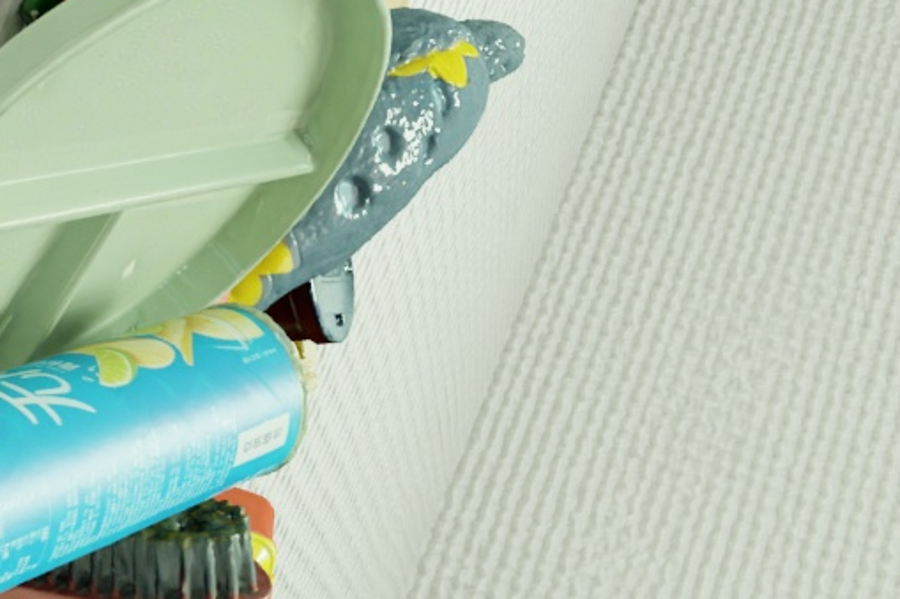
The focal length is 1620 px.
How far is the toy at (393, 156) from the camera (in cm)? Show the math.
Opposite edges: (437, 12), (268, 308)
Actual size: about 17.3 cm
Size in pixels = sqrt((437 - 268)^2 + (308 - 12)^2) = 341 px
Distance from the camera = focal length * actual size / size in pixels = 1620 * 17.3 / 341 = 82.2 cm
